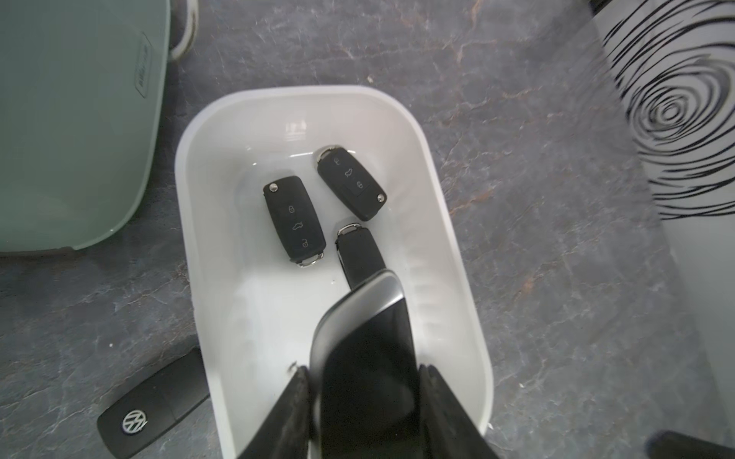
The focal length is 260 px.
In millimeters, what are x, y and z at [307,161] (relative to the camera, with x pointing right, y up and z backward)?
(-51, 58, -230)

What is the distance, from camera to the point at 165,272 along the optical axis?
0.625ft

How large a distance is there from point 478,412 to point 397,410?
0.120m

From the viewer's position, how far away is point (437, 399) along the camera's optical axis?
0.245 feet

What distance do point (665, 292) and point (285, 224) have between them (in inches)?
18.83

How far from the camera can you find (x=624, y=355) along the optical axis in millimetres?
295

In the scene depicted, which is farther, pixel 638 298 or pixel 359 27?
pixel 638 298

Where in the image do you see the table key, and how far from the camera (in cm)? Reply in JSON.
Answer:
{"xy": [153, 413], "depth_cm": 16.2}

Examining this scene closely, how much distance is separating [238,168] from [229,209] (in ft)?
0.105

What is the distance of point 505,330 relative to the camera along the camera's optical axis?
259 mm

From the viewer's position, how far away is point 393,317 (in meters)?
0.085

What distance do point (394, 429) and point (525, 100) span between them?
15.03 inches

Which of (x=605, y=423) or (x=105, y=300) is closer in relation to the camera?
(x=105, y=300)

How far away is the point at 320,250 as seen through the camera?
0.683 feet

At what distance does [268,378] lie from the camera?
0.627 feet

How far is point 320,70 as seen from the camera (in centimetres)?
25.7

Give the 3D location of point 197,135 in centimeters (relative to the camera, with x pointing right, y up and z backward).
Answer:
(-10.0, 5.4, -15.4)

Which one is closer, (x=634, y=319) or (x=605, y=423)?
(x=605, y=423)
